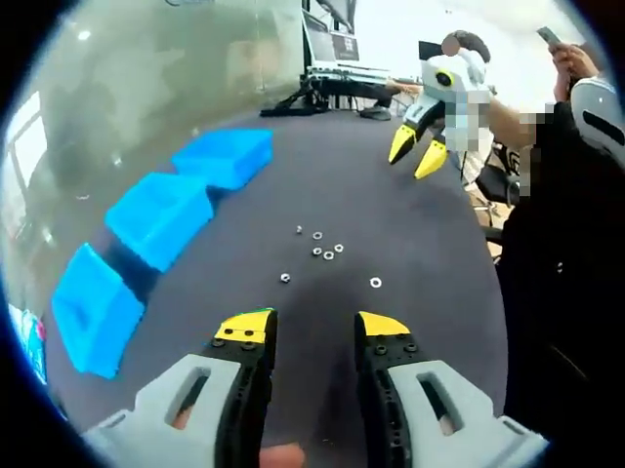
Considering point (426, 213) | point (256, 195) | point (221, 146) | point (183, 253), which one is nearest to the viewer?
point (183, 253)

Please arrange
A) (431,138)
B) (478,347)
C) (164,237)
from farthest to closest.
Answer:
(431,138) > (164,237) > (478,347)

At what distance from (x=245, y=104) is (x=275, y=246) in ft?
2.318

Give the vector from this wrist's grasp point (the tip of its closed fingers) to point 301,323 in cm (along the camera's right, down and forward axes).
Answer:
(-1.2, 2.7, 2.9)

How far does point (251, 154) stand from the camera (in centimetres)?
28.6

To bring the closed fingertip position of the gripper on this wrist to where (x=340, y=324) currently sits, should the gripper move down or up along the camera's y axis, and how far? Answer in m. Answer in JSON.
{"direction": "down", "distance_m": 0.027}

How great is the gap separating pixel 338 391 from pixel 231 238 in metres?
0.187

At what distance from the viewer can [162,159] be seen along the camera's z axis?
0.424 meters

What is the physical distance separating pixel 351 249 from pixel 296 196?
110mm

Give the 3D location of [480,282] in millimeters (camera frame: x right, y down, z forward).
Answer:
(171, 59, 164)

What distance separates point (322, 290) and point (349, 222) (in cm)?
8.9

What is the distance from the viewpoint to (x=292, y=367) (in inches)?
4.97

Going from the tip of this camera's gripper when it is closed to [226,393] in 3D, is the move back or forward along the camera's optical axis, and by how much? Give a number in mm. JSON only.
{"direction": "back", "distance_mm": 83}

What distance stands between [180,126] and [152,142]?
0.343 feet

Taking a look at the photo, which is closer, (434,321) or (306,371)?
(306,371)

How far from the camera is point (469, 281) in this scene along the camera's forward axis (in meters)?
0.167

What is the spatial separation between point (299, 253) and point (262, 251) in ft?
0.128

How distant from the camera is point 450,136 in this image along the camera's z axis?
0.657 feet

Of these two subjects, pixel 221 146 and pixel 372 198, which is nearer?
pixel 372 198

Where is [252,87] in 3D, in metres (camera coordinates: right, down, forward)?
(-0.264, -0.552, 0.655)

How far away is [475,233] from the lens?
21.4cm

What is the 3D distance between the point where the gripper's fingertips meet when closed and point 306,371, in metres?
0.056

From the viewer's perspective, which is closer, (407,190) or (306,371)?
(306,371)

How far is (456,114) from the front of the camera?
189mm

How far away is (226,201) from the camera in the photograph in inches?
10.74

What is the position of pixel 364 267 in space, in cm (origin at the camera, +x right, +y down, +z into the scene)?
(4.3, 3.9, 19.0)

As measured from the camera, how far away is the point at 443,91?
18.7 centimetres
